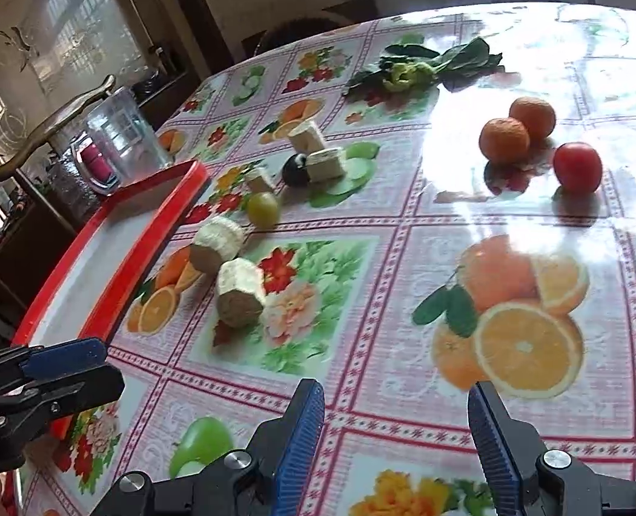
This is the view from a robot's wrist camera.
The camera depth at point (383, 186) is 25.2 cm.
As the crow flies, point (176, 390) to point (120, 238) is 28.2 cm.
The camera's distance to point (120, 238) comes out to 41.1 cm.
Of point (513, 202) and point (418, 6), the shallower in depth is point (513, 202).
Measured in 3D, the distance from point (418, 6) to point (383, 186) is 151.7 cm.
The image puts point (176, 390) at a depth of 20.0 cm.
